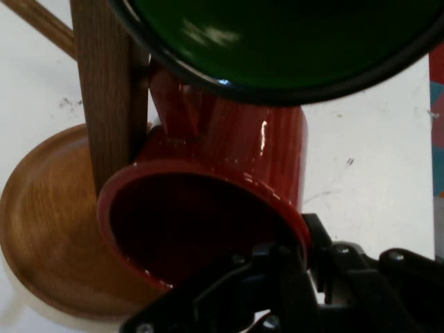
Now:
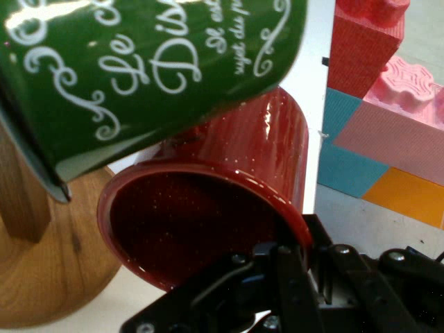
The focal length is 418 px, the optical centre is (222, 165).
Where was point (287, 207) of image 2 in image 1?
moved
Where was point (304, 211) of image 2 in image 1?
[421, 200]
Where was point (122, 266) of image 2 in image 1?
hidden
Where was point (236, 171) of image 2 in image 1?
moved
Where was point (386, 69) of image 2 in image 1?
out of view
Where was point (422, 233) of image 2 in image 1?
out of view
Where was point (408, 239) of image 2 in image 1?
out of view
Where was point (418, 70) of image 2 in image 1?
out of view
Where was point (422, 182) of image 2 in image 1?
out of view
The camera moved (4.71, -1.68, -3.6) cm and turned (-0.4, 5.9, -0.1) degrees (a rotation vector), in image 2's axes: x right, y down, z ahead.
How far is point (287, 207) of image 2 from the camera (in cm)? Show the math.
Match in image 1: it moved, so can't triangulate
Estimated depth ≈ 14.9 cm
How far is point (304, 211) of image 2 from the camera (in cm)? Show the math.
Match in image 1: (421, 200)
Lens distortion: small
With the camera's turn undone = (421, 200) rotated by (0.4, -5.9, 0.1) degrees = (370, 196)
Disparity in x = 370 − 304 = 66 px
Pixels from centre = 370 − 222 = 148 px
Depth = (focal length × move right − pixels from centre × move ahead) ÷ disparity = (418 × 4.71 − 148 × (-3.6)) ÷ 66 = (1968.78 − (-532.8)) ÷ 66 = 2501.58 ÷ 66 = 37.9 cm
